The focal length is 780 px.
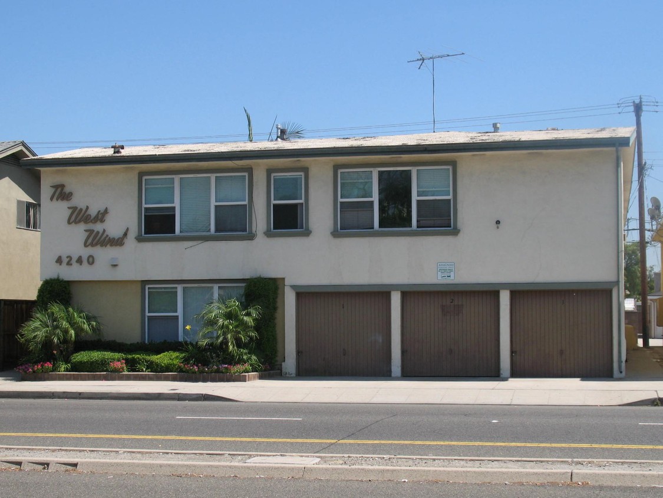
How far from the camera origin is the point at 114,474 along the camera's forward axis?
27.3 feet

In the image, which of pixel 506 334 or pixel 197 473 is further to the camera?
pixel 506 334

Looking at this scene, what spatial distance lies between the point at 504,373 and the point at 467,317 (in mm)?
1587

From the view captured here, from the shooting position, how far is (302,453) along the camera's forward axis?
9195 mm

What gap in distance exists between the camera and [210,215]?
20250 millimetres

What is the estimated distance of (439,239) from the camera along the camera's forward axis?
62.4ft

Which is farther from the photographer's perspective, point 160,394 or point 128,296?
point 128,296

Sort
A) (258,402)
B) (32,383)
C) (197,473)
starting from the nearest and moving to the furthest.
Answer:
(197,473)
(258,402)
(32,383)

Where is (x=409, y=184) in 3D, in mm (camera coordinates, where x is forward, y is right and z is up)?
(19328, 1935, 1606)

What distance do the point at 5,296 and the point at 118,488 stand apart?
20499mm

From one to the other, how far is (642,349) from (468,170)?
13.5 metres

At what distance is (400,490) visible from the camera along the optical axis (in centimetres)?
754

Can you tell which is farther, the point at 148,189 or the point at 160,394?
the point at 148,189

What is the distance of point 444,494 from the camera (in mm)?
7391

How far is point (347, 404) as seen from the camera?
14.7 metres

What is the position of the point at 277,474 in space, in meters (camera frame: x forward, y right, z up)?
(8.16, -0.56, -2.36)

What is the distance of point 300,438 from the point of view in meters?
10.3

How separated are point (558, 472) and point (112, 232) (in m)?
15.5

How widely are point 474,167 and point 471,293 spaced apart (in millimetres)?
3068

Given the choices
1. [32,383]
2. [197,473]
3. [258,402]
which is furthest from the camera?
[32,383]

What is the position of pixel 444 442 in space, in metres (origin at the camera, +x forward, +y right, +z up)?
(9.98, 1.45, -2.48)

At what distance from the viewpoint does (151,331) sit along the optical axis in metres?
20.7

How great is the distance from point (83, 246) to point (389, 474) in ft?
48.8
